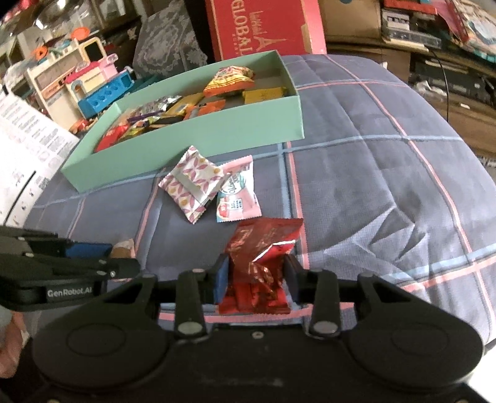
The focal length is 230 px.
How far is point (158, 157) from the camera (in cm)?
27.8
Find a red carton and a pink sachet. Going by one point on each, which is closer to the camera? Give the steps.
Red carton: at (243, 27), depth ≈ 53.9 cm
Pink sachet: at (195, 181), depth ≈ 23.7 cm
Depths: 23.7 < 53.9
Answer: pink sachet
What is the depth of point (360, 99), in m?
0.30
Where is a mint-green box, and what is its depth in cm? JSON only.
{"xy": [274, 121], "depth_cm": 24.6}
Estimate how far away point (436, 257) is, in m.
0.14
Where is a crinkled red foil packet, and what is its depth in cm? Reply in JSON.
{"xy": [257, 248], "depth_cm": 13.7}
